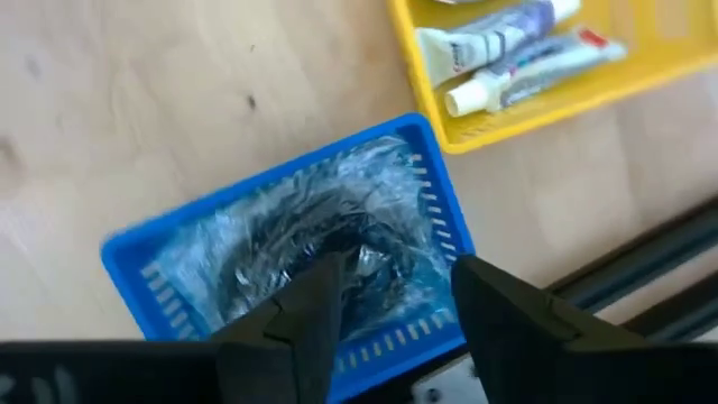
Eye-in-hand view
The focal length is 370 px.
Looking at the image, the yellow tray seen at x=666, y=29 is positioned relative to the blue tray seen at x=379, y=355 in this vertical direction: up.
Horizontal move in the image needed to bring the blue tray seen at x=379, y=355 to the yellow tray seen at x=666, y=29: right.
